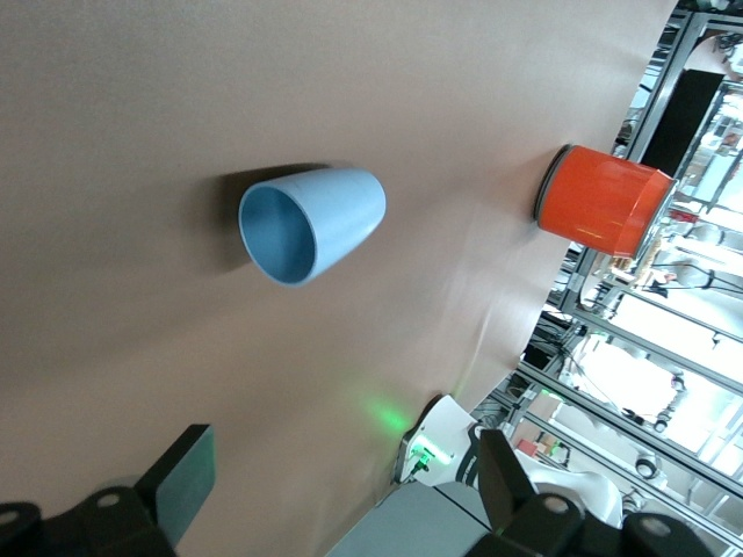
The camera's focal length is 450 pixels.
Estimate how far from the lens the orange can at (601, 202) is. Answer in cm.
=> 80.8
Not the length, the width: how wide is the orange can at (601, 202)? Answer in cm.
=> 20.7
